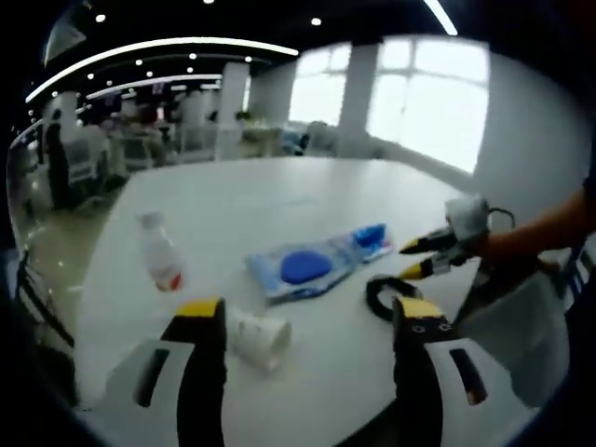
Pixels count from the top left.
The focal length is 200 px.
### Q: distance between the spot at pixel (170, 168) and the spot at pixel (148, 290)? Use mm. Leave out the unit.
822

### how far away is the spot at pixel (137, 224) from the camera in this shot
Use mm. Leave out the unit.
406

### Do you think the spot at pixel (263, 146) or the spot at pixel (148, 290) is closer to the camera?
spot at pixel (148, 290)

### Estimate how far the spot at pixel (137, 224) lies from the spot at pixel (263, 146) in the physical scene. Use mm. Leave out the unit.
3180

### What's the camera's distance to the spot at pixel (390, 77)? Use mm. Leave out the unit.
2218

